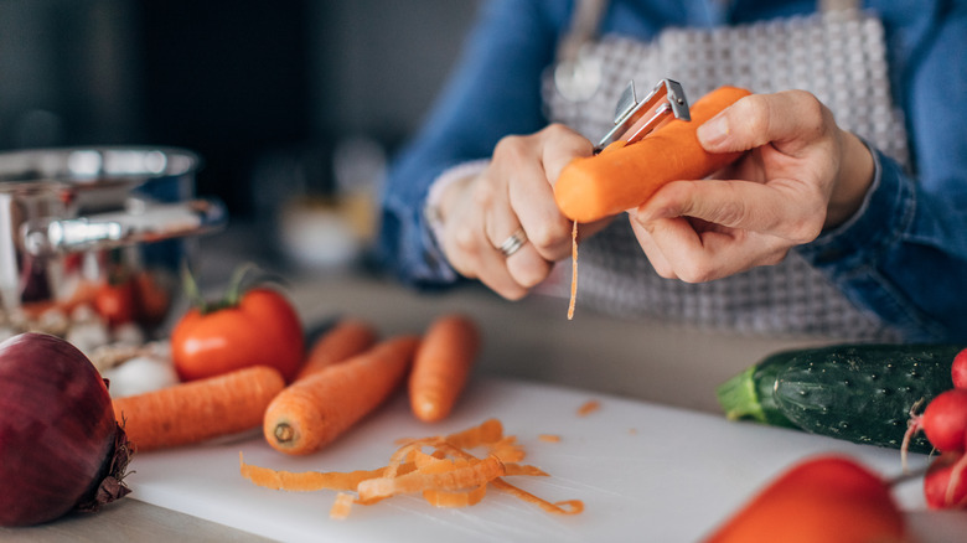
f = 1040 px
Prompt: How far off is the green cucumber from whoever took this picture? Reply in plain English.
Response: Its depth is about 646 millimetres.

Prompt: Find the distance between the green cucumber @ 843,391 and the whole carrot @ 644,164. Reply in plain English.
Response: Somewhere around 209 millimetres.

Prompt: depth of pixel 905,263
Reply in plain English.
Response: Close to 781 millimetres.

